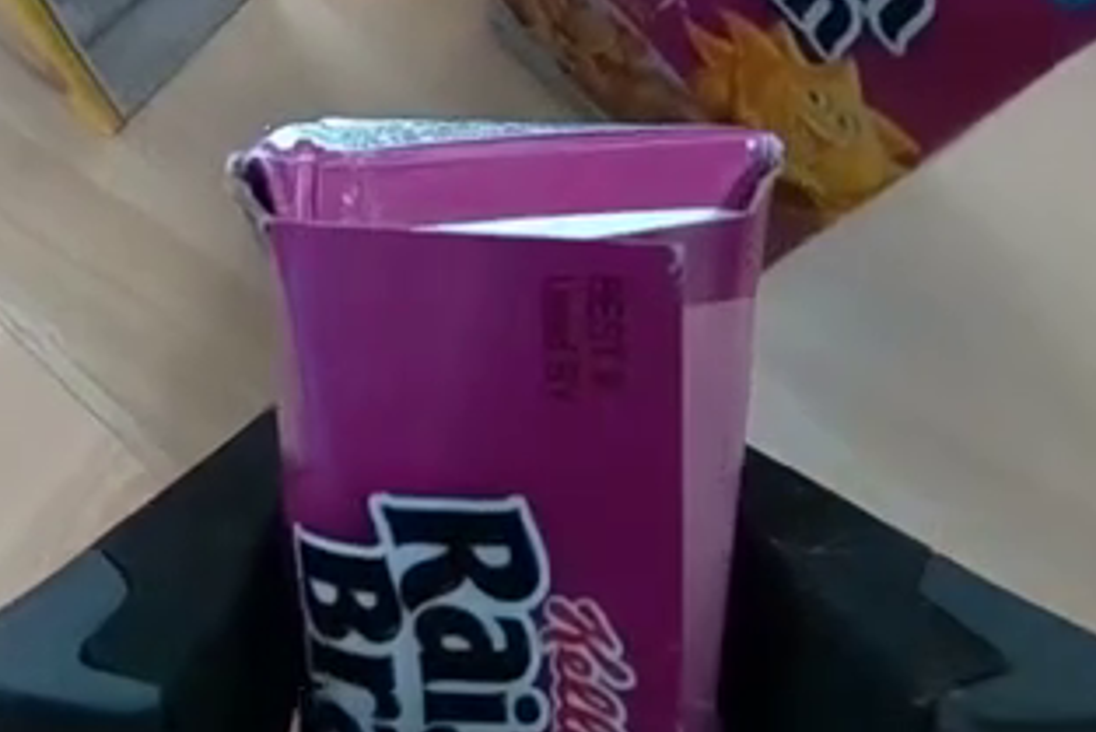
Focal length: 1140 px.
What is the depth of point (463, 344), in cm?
6.7
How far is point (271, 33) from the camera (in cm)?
22.9
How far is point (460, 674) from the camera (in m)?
0.071
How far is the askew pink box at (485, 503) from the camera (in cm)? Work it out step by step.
Actual size ≈ 2.8 cm
Endpoints: (288, 501), (733, 506)
Size in the image = √((733 − 288)² + (506 − 501)²) = 445 px
Depth = focal length × actual size / size in the image = 1140 × 2.8 / 445 = 7.2 cm
